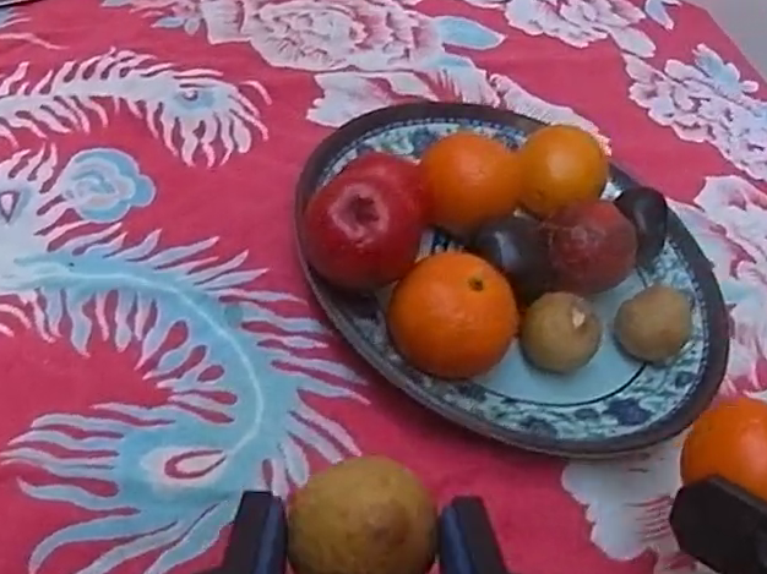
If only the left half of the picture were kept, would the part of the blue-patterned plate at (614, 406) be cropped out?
yes
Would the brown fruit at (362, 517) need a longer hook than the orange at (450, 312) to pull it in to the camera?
no
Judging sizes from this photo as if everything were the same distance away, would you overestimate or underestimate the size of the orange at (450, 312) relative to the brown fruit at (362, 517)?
underestimate
